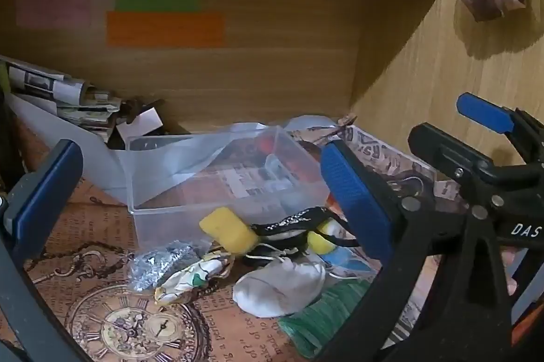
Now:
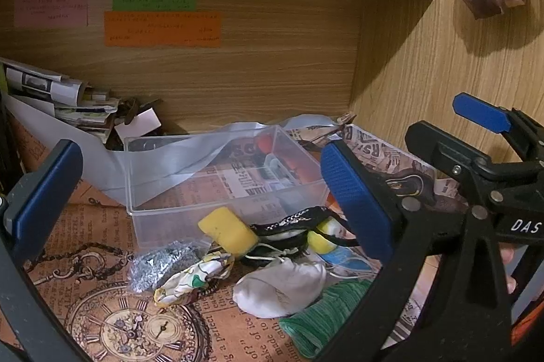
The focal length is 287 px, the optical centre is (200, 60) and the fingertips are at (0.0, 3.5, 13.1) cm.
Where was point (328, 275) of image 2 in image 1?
[328, 276]
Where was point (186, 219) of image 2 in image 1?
[187, 218]
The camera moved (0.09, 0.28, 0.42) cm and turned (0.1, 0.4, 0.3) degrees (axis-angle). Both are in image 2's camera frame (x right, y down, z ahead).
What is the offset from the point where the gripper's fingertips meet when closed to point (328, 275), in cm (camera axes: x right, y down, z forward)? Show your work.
Same point in image 1: (328, 276)
Lens distortion: too large to triangulate
Depth ≈ 22.7 cm
Right of the camera ≈ 14.3 cm
Down from the camera ≈ 24.0 cm
From the fingertips = (right, down, depth) - fingertips = (14.3, 24.0, 22.7) - (0.0, 3.5, 13.1) = (14.3, 20.5, 9.6) cm
Would closing now pinch that exact spot? no
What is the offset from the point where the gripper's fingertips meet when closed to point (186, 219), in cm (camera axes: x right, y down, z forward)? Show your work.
Same point in image 1: (187, 218)
Lens distortion: too large to triangulate
Depth ≈ 27.5 cm
Right of the camera ≈ -1.5 cm
Down from the camera ≈ 17.1 cm
From the fingertips = (right, down, depth) - fingertips = (-1.5, 17.1, 27.5) - (0.0, 3.5, 13.1) = (-1.5, 13.6, 14.4) cm
Would closing now pinch that exact spot? no
